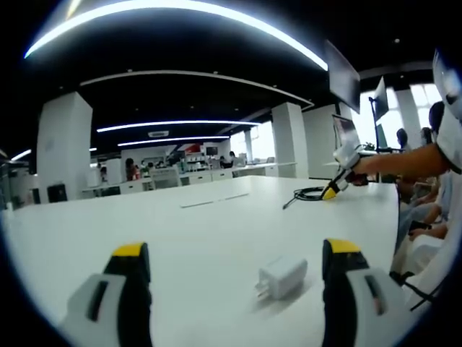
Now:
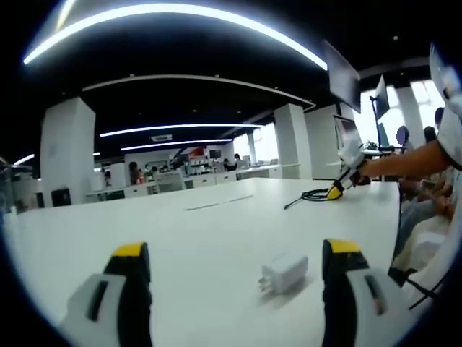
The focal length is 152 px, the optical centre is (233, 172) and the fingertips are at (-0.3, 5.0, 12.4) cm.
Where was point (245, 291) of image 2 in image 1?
[243, 295]
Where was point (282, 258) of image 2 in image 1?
[279, 262]
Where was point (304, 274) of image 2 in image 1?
[302, 278]
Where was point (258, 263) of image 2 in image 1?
[255, 265]
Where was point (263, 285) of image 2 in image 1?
[260, 290]
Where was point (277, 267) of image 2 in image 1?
[274, 271]
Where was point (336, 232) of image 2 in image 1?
[335, 232]
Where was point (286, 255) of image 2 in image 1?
[283, 259]
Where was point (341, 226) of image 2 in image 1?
[339, 227]
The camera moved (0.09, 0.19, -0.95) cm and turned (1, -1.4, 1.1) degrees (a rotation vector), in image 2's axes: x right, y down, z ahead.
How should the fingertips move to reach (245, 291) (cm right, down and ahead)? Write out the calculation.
Match in image 1: (243, 295)
Lens distortion: too large to triangulate
Estimated depth ≈ 13.8 cm
Right of the camera ≈ 1.4 cm
Down from the camera ≈ 13.9 cm
From the fingertips = (right, down, depth) - fingertips = (1.4, 13.9, 13.8) - (-0.3, 5.0, 12.4) = (1.7, 8.9, 1.4) cm
Between the fingers? no
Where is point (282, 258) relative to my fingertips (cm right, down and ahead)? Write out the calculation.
Match in image 1: (279, 262)
Lens distortion: too large to triangulate
Estimated depth ≈ 14.3 cm
Right of the camera ≈ 5.4 cm
Down from the camera ≈ 9.4 cm
From the fingertips = (right, down, depth) - fingertips = (5.4, 9.4, 14.3) - (-0.3, 5.0, 12.4) = (5.7, 4.4, 1.9) cm
Between the fingers? no
